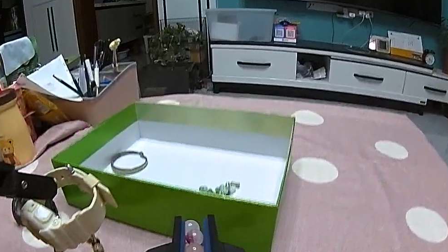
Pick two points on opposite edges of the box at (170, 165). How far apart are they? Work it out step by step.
Actual size: about 29.5 cm
Edge pixels: (72, 144), (282, 189)
Size in pixels = sqrt((282 - 72)^2 + (189 - 144)^2) = 215 px
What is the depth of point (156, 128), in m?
0.488
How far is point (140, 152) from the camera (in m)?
0.455
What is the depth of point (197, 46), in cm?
204.5
